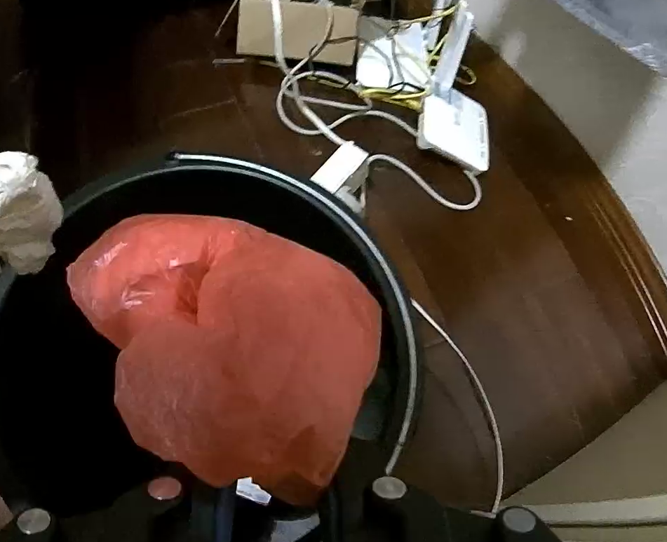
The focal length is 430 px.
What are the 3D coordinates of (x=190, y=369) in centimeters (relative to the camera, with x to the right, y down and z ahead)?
(-2.6, 1.8, 7.5)

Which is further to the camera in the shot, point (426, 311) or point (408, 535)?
point (426, 311)

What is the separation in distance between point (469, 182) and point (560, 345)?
256 mm

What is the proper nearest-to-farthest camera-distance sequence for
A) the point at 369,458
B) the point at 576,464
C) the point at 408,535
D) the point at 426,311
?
the point at 408,535
the point at 369,458
the point at 576,464
the point at 426,311

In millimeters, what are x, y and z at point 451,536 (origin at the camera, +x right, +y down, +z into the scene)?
(24, 49, 68)

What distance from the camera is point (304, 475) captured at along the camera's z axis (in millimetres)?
74

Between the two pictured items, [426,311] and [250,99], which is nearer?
[426,311]

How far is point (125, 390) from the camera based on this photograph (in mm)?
78

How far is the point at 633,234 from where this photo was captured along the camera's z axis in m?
0.52

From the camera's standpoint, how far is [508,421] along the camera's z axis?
0.44m

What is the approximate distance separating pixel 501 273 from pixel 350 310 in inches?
19.17

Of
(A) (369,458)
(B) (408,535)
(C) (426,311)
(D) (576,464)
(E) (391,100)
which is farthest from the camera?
(E) (391,100)

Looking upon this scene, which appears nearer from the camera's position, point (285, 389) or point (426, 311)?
point (285, 389)

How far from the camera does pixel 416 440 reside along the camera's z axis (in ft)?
1.37

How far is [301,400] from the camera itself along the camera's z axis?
74 mm

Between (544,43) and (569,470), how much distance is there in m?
0.59

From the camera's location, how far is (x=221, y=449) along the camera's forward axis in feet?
0.23

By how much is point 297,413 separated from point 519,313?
1.628 ft

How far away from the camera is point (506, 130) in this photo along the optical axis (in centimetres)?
66.5

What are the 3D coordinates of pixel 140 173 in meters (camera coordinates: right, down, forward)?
(-0.114, -0.060, 0.237)

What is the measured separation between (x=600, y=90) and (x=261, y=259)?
0.62m

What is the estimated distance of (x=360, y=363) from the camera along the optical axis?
0.09 metres

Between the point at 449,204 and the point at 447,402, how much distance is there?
263 mm
